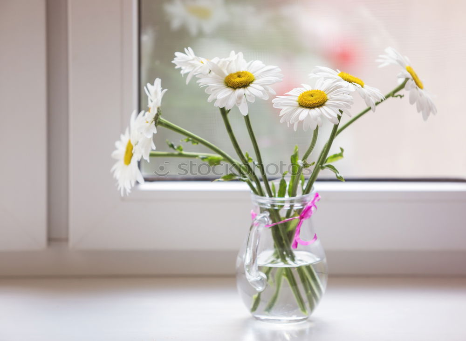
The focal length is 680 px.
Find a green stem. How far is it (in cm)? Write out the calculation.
Location: (208, 145)
Opposite edges: (159, 117), (256, 192)
Size in the image = √((256 − 159)² + (192 − 117)²) = 123 px
Actual size ≈ 9.9 cm
Depth = focal length × actual size ÷ size in the image = 680 × 9.9 ÷ 123 = 54.7 cm
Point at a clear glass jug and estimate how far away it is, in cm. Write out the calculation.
Location: (281, 263)
Opposite edges: (280, 322), (284, 197)
Size in the image = √((284 − 280)² + (322 − 197)²) = 125 px
Actual size ≈ 10.0 cm
Depth = focal length × actual size ÷ size in the image = 680 × 10.0 ÷ 125 = 54.4 cm
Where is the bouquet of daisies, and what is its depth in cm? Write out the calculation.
Location: (296, 112)
Opposite edges: (261, 61), (275, 317)
Size in the image = √((275 − 261)² + (317 − 61)²) = 256 px
Actual size ≈ 20.3 cm
Depth = focal length × actual size ÷ size in the image = 680 × 20.3 ÷ 256 = 53.9 cm
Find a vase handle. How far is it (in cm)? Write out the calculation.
Location: (252, 253)
Opposite edges: (254, 287), (257, 215)
Size in the image = √((257 − 254)² + (287 − 215)²) = 72 px
Actual size ≈ 5.7 cm
Depth = focal length × actual size ÷ size in the image = 680 × 5.7 ÷ 72 = 53.8 cm
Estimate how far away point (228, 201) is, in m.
0.658
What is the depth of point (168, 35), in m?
0.672
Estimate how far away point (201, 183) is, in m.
0.675
